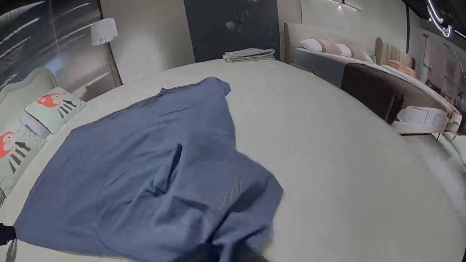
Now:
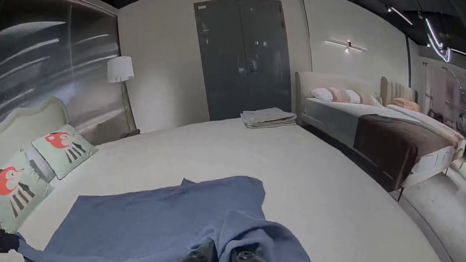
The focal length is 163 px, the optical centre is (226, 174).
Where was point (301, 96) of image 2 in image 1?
[290, 47]
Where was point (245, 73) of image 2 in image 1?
[233, 27]
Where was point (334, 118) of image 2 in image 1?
[322, 67]
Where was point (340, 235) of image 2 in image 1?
[297, 108]
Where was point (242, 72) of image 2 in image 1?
[230, 27]
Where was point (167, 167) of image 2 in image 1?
[149, 92]
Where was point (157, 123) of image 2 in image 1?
[144, 80]
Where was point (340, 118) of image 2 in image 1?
[328, 66]
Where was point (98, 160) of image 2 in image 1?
[88, 109]
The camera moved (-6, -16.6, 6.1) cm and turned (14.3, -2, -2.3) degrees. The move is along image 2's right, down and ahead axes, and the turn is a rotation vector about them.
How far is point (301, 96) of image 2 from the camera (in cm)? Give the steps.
In image 1: (290, 47)
Lens distortion: too large to triangulate
Estimated depth ≈ 229.8 cm
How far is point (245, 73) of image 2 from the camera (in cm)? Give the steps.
In image 1: (233, 27)
Lens distortion: too large to triangulate
Estimated depth ≈ 229.6 cm
